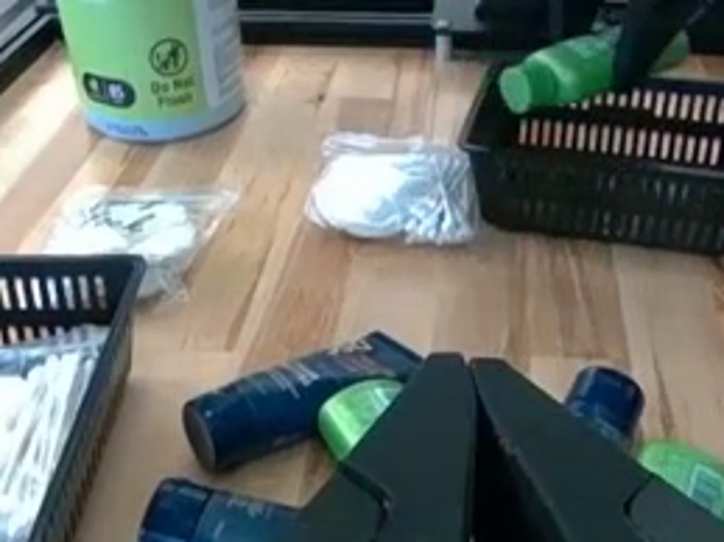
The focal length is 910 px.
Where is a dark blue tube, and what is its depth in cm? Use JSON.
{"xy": [252, 417], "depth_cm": 35.0}
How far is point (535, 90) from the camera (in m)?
0.43
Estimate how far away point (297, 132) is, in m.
0.59
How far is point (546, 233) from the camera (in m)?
0.48
